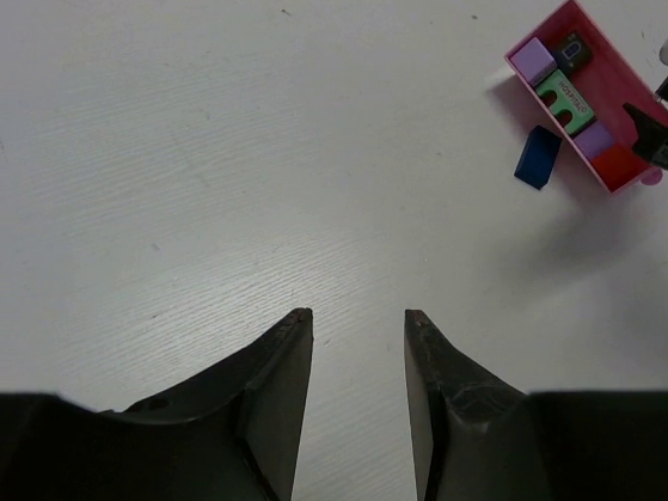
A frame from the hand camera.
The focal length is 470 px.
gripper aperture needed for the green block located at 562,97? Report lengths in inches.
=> about 1.2 inches
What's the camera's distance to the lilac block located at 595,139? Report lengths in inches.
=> about 17.7 inches
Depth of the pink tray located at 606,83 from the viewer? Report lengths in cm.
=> about 45.4 centimeters
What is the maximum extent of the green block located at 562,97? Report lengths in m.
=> about 0.059 meters
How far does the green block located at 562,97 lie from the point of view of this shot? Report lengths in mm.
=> about 451 millimeters
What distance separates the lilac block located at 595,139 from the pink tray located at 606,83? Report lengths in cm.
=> about 5.8 centimeters
